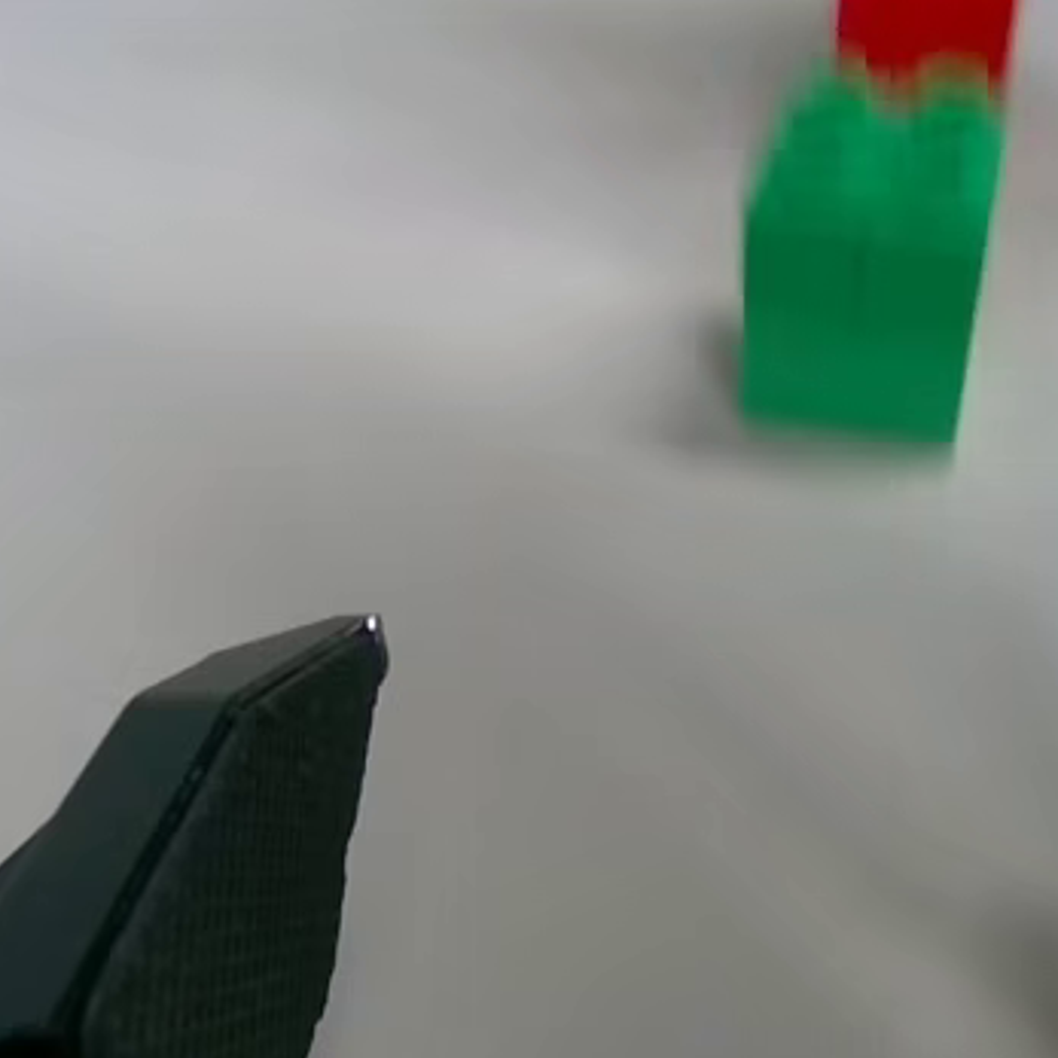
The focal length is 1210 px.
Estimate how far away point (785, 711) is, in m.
0.134
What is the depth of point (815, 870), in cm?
12.1
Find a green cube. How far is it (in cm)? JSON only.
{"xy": [867, 257], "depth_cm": 15.5}
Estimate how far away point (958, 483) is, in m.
0.161
